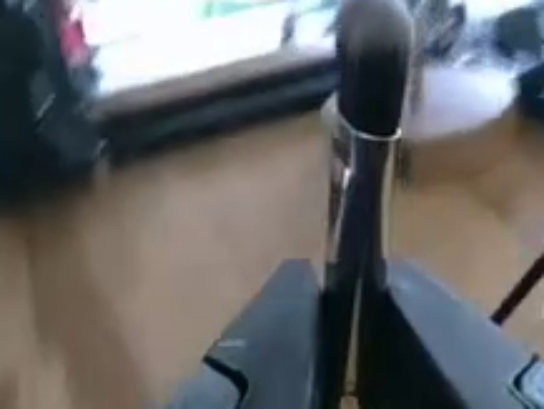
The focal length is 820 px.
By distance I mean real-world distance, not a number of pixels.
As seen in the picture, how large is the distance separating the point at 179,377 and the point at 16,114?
295 millimetres

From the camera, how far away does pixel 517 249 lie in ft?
1.549

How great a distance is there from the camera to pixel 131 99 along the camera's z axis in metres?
0.709

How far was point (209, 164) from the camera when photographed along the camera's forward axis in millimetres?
624

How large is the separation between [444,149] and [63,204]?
0.906 ft

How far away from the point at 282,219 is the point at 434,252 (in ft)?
0.351

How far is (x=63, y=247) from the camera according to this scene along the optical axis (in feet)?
1.802

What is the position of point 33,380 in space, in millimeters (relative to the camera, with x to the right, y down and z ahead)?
(-125, 91, 434)

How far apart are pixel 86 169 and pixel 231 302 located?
0.216 metres

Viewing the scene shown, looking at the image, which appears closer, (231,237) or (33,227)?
(231,237)

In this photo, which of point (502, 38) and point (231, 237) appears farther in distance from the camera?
point (502, 38)

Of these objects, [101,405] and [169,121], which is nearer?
[101,405]

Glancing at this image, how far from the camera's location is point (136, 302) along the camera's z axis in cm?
48.2

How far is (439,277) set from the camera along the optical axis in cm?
45.9

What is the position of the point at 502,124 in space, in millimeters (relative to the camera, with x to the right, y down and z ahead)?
(159, -56, 561)

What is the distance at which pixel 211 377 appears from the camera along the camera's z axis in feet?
0.239

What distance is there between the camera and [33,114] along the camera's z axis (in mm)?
625
